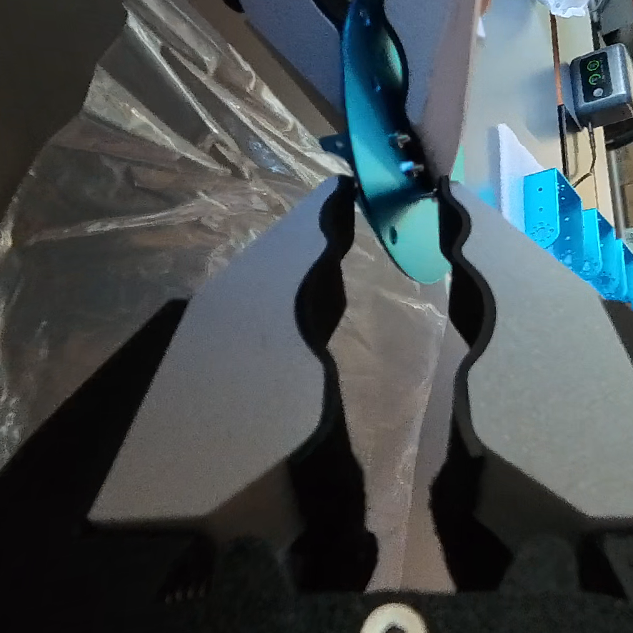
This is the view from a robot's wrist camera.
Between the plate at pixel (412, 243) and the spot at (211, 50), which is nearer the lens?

plate at pixel (412, 243)

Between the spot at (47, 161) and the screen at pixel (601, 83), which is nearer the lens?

spot at (47, 161)

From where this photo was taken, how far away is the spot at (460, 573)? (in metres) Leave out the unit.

0.269

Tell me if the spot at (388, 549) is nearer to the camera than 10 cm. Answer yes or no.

no

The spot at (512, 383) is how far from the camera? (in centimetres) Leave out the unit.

7.8

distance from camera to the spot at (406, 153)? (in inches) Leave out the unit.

5.4

